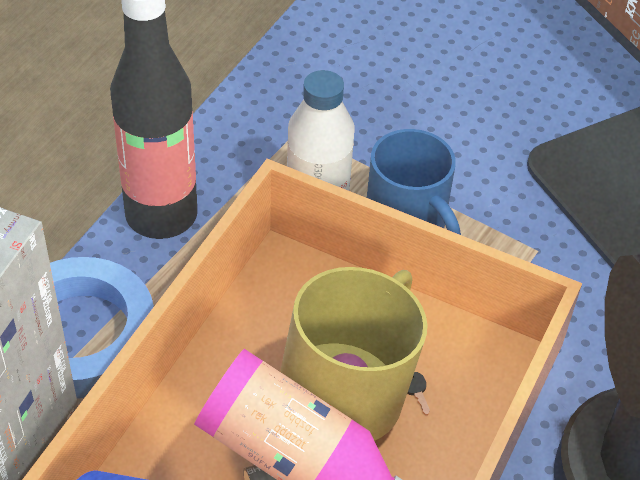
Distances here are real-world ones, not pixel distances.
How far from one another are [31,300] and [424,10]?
1.954 feet

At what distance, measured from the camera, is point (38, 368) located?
2.607 ft

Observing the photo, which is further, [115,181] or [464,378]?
[115,181]

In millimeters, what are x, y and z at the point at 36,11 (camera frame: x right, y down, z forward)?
(-586, -473, 2550)

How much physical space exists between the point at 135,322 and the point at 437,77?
0.397 metres

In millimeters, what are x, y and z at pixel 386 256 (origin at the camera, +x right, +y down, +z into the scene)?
(52, 13, 964)

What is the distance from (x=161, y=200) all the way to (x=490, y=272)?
26.3 centimetres

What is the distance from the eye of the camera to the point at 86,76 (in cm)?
242.8

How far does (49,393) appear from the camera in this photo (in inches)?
32.48

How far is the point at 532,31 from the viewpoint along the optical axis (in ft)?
3.920

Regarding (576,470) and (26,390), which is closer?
(26,390)

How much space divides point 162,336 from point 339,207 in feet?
0.570

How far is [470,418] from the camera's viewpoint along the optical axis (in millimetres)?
900

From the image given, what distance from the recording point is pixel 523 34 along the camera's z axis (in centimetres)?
119.1

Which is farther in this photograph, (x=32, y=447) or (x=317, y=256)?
(x=317, y=256)

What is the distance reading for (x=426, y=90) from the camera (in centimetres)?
113.4

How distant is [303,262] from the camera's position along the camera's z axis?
990 mm

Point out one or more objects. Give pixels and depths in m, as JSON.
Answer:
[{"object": "bottle", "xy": [153, 126], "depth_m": 0.908}, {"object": "key", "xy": [419, 390], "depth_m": 0.911}]
